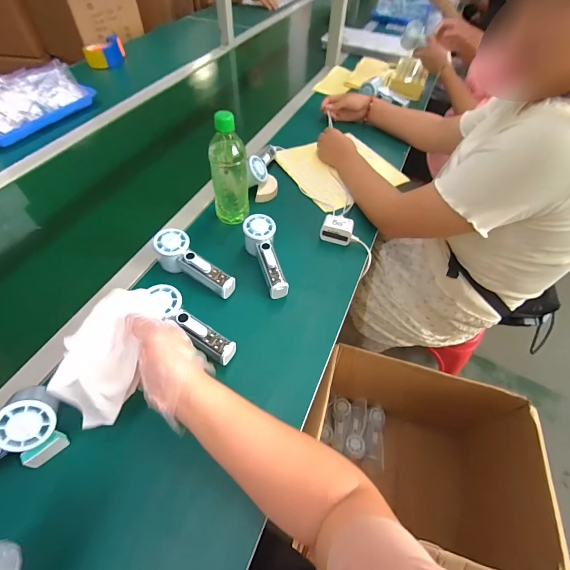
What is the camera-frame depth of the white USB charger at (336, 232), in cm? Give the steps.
Edges: (321, 226), (352, 235)
Actual size across the line of sight: about 6.3 cm
Size in the image = sqrt((352 - 321)^2 + (235 - 226)^2) = 32 px
Focal length: about 320 px
Distance = focal length * actual size / size in the image = 320 * 6.3 / 32 = 63.0 cm
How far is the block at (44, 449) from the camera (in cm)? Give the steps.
Edges: (22, 465), (67, 436)
Actual size across the line of sight: about 6.4 cm
Size in the image = sqrt((67 - 22)^2 + (465 - 436)^2) = 54 px
Distance = focal length * actual size / size in the image = 320 * 6.4 / 54 = 37.9 cm
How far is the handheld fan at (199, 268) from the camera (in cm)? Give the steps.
Edges: (156, 233), (226, 299)
Actual size across the line of sight: about 16.5 cm
Size in the image = sqrt((226 - 156)^2 + (299 - 233)^2) = 96 px
Distance = focal length * actual size / size in the image = 320 * 16.5 / 96 = 55.0 cm
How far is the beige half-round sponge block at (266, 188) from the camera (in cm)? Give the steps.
Edges: (268, 174), (268, 201)
Actual size across the line of sight: about 6.1 cm
Size in the image = 201 - 174 = 27 px
Distance = focal length * actual size / size in the image = 320 * 6.1 / 27 = 72.3 cm
